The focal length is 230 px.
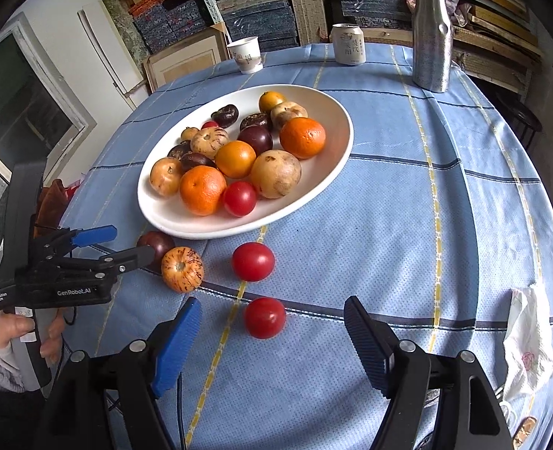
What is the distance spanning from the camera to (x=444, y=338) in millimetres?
120

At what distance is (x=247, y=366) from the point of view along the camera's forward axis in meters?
0.150

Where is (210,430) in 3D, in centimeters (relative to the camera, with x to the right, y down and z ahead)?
(-5.2, 16.2, 12.2)

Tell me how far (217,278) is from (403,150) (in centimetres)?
23.9

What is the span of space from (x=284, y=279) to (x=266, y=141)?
0.140 meters

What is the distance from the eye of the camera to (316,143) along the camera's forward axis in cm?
20.9

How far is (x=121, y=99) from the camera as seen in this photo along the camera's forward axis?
111.2cm

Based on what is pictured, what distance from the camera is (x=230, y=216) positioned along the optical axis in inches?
8.48

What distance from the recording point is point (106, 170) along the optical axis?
0.387 m

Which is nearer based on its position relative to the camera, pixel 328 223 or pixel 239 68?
pixel 328 223

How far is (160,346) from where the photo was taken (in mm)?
71

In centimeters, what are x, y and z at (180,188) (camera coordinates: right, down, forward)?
(-8.8, -3.5, 19.9)

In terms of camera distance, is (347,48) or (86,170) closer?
(347,48)

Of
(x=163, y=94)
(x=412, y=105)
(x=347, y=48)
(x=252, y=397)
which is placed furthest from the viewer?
(x=163, y=94)

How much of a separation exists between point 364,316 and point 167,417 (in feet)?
0.624

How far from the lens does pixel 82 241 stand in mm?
187

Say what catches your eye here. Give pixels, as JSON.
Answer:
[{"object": "crumpled tissue", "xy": [527, 336]}]

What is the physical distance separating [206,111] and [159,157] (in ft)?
0.336
